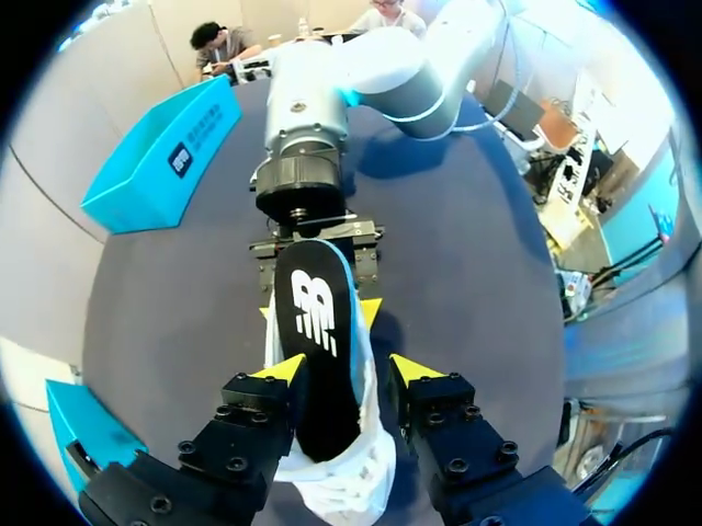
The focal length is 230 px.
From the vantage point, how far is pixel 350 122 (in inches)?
16.13

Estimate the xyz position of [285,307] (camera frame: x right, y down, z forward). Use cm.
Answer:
(-4.1, 2.5, 14.4)

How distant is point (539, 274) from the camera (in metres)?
0.262

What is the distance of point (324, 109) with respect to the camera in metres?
0.194

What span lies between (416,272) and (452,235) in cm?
8.0

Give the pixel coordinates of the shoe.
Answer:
[341,472]

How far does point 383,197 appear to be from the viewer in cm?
32.4

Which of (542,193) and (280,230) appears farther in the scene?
(542,193)

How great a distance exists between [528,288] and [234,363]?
40.4 cm

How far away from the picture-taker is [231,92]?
39.4cm

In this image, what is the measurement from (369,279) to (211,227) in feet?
0.914

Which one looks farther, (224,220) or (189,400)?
(224,220)

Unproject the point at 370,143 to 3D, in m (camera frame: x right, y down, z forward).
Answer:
(0.038, -0.228, 0.378)

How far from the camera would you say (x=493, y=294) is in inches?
10.18

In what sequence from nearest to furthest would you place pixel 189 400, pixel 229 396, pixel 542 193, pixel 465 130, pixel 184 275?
pixel 229 396 → pixel 189 400 → pixel 184 275 → pixel 465 130 → pixel 542 193

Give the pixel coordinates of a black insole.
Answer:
[319, 351]

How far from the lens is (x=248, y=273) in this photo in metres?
0.289

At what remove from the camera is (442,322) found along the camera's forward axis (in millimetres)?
251

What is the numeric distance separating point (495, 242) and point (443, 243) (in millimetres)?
85
